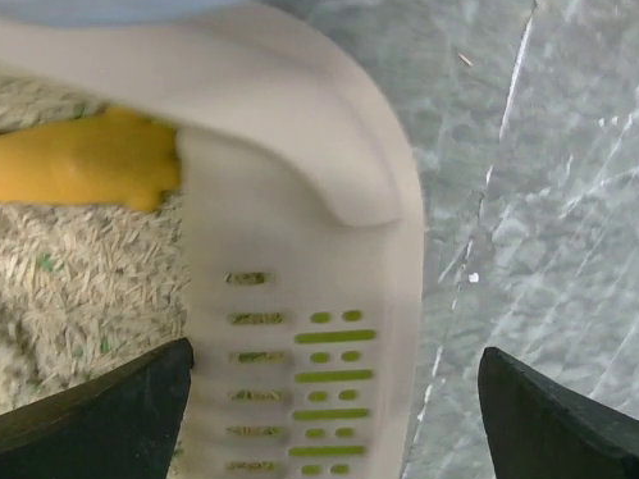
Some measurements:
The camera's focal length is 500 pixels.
- A crop window is centered on the yellow scoop @ (68, 158). To re-center it on the slotted rim ledge @ (292, 407), which way should it slide, left or right?
= right
- Suppose a detector swapped the horizontal pixel positions of the slotted rim ledge @ (292, 407) and the yellow scoop @ (68, 158), with x growing rightward. Would the x-value it gives the slotted rim ledge @ (292, 407) be too large or too small?
= too small
- Suppose the image is rotated 180 degrees. Which of the slotted rim ledge @ (292, 407) or the yellow scoop @ (68, 158) would end up nearer the top edge?
= the slotted rim ledge
